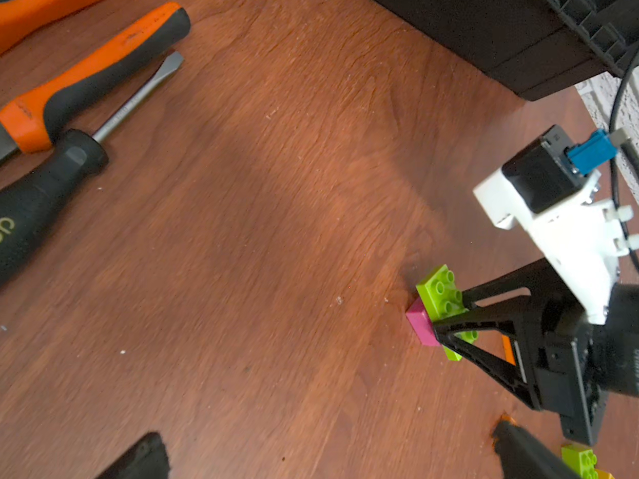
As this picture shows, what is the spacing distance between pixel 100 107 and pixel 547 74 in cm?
43.4

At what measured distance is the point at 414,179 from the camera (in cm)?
30.5

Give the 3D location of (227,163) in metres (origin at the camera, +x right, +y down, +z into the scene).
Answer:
(-0.057, -0.044, 0.219)

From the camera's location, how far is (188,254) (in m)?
0.200

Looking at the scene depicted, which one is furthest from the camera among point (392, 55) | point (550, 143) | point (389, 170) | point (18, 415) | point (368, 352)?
point (392, 55)

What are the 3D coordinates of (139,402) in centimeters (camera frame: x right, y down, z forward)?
(-9.0, 7.7, 17.8)

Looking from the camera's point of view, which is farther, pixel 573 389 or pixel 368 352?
pixel 368 352

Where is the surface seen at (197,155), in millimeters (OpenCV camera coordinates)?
(-72, -47, 210)

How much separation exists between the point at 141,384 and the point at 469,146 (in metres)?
0.345

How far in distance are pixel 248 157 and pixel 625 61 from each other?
400 millimetres

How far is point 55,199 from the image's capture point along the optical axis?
0.157m

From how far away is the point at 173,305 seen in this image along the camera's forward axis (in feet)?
0.631

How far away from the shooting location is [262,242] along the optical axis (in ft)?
0.734

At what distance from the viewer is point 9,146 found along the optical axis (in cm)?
15.8

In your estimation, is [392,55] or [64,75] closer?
[64,75]

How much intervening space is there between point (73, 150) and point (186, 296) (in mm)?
84

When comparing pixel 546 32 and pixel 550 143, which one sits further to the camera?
pixel 546 32

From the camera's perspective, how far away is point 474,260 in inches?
13.06

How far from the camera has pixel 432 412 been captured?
0.276m

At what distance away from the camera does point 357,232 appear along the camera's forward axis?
264mm

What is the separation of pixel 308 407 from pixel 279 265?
8.8 centimetres

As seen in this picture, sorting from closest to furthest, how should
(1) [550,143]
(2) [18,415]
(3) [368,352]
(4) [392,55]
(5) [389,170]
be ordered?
(2) [18,415] → (1) [550,143] → (3) [368,352] → (5) [389,170] → (4) [392,55]
